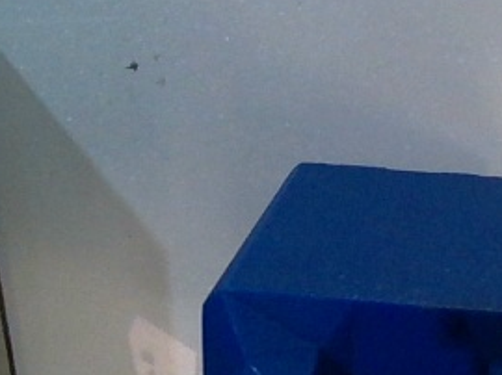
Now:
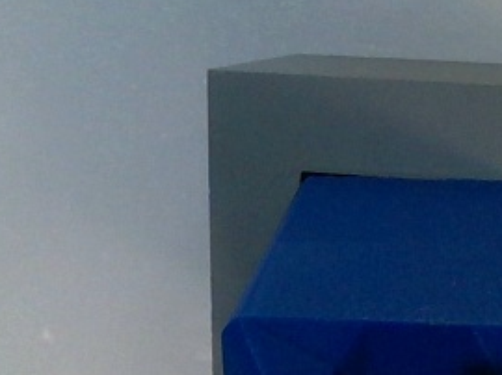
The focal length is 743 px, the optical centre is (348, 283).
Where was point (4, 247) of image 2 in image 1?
out of view
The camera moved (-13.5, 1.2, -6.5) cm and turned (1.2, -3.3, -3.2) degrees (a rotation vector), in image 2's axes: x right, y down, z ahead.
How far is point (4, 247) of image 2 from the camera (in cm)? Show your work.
Same point in image 1: out of view, so can't triangulate
Depth ≈ 24.9 cm
